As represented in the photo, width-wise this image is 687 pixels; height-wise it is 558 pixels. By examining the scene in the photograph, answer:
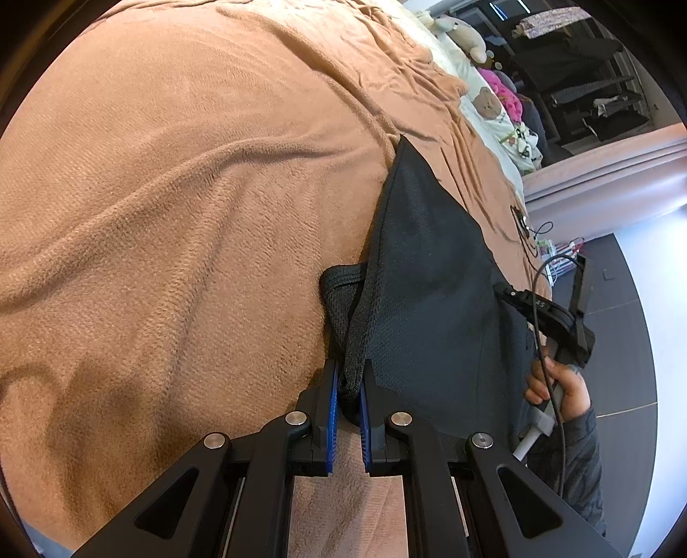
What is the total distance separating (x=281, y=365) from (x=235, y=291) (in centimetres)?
3.7

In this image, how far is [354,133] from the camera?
0.650ft

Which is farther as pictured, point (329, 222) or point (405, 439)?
point (329, 222)

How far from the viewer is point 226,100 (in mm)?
116

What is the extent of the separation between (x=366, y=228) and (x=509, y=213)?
624mm

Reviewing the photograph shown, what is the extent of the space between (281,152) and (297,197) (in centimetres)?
3.3

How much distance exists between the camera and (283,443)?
65 mm

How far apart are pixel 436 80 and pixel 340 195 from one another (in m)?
0.604

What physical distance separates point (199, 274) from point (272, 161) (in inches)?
3.16

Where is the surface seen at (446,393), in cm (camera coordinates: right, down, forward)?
(8.2, 8.0, 19.4)

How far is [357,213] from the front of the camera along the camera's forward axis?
0.171 metres

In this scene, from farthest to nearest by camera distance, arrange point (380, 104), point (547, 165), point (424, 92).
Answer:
point (547, 165) → point (424, 92) → point (380, 104)

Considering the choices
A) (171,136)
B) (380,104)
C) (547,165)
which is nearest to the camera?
(171,136)

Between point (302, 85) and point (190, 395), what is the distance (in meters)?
0.236

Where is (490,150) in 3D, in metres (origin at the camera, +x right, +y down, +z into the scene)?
(0.561, -0.566, 0.794)

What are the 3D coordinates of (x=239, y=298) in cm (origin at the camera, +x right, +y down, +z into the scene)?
(-4.4, 0.1, 10.3)

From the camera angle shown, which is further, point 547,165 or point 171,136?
point 547,165

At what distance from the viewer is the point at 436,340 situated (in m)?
0.195

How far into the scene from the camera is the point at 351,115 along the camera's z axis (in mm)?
207

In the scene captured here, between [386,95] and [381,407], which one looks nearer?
[381,407]

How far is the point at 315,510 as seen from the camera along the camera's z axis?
0.313 ft

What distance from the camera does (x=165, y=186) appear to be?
3.36 inches

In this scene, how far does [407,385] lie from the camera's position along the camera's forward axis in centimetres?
16.2
